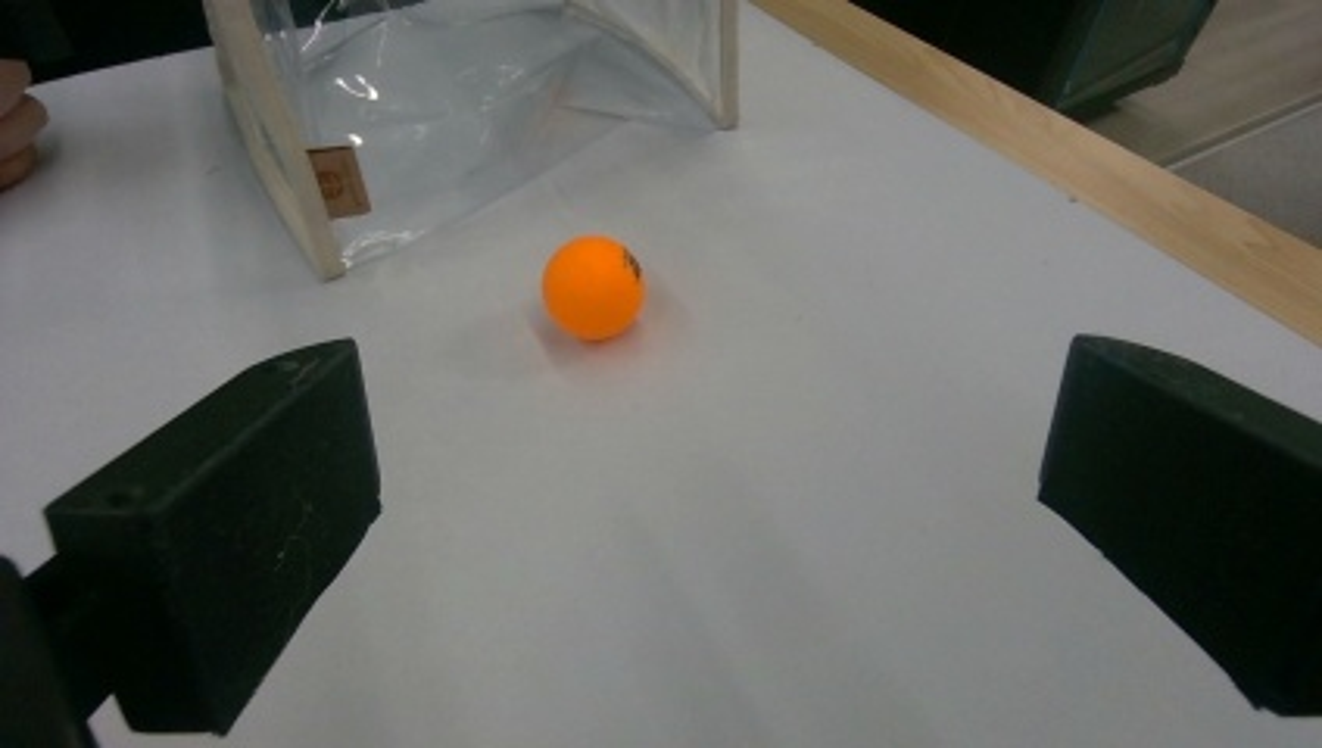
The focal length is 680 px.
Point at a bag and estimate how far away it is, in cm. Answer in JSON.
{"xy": [410, 101], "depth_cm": 40.2}
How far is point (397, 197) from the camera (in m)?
0.341
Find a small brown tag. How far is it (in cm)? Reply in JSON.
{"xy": [341, 185], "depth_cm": 27.9}
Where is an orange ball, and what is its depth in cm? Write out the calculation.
Location: (593, 288)
Edge pixels: (593, 238), (593, 341)
Apparent size = 341 − 238 = 103 px
Actual size ≈ 3.9 cm
Distance = focal length × actual size / apparent size = 680 × 3.9 / 103 = 25.7 cm
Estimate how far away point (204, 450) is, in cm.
6.1
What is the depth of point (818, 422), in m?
0.249
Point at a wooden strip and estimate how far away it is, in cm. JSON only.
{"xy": [1245, 257], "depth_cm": 32.8}
